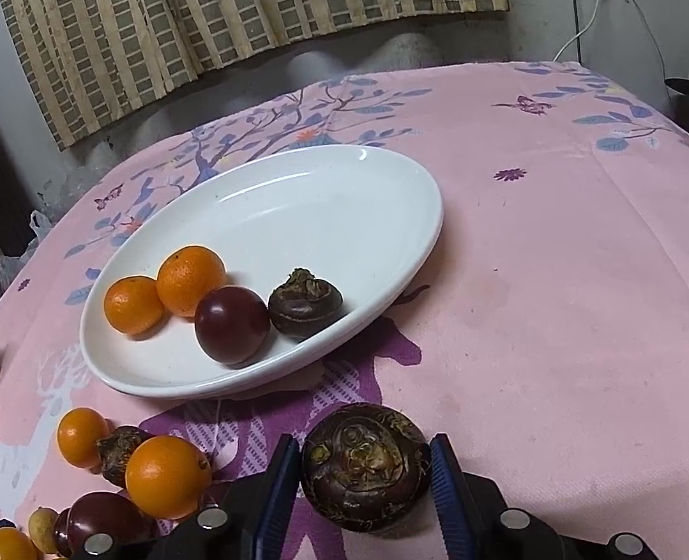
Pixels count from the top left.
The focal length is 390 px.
What distance is the spot at (204, 196) from the camera at? (in cm) Answer in a sentence. The camera is separated from the spot at (204, 196) by 34.3 centimetres.
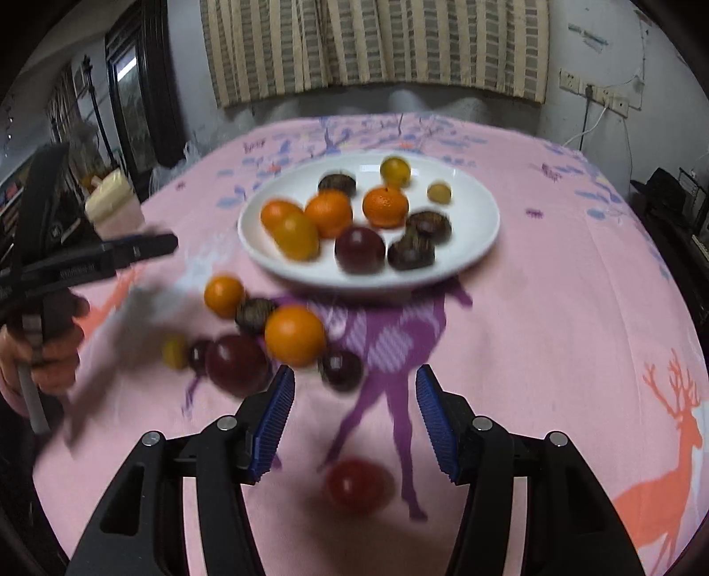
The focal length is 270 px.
What distance is the spot at (152, 323) from the camera at? (in cm) Answer in a sentence. The camera is separated from the spot at (152, 323) by 21.0 centimetres.
